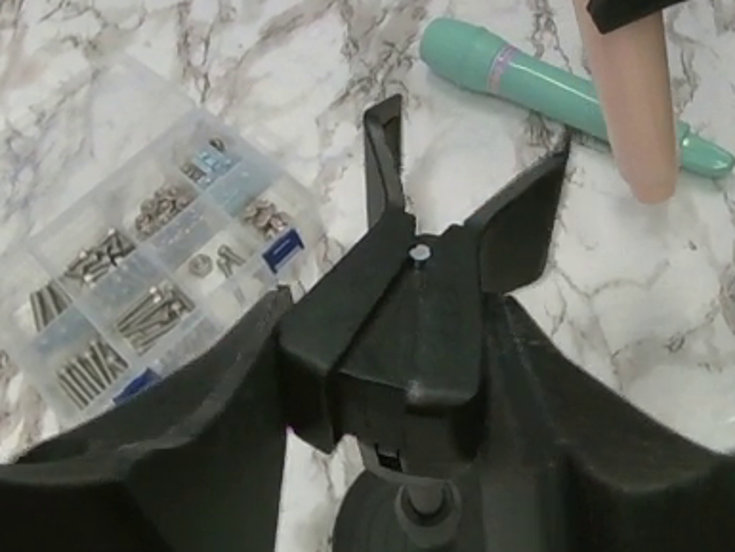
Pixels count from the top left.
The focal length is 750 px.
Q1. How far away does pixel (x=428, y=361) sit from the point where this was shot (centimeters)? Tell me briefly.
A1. Pixel (x=428, y=361) has a depth from the camera of 12.0 cm.

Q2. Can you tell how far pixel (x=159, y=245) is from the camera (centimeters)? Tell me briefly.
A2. Measured from the camera, pixel (x=159, y=245) is 51.8 cm away.

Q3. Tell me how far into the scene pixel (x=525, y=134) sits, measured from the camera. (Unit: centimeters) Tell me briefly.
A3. In camera coordinates, pixel (x=525, y=134) has a depth of 52.5 cm.

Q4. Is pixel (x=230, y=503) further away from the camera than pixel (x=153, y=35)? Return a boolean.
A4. false

